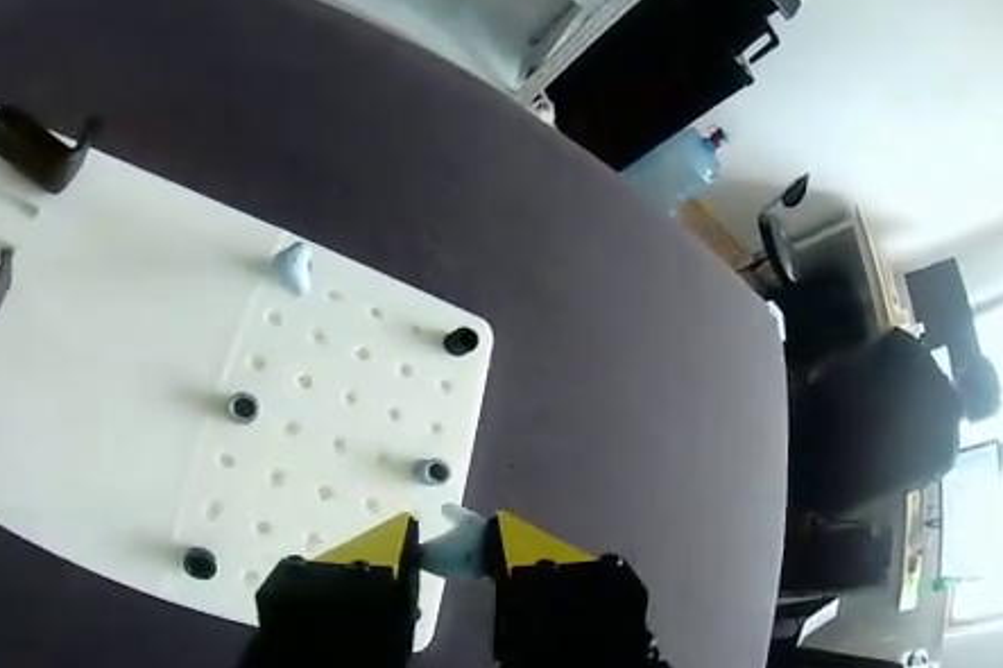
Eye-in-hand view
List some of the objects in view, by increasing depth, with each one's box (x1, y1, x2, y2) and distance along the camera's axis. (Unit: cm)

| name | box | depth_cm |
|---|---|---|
| clear plastic bottle | [623, 127, 727, 215] | 141.5 |
| cardboard box | [677, 199, 754, 272] | 191.5 |

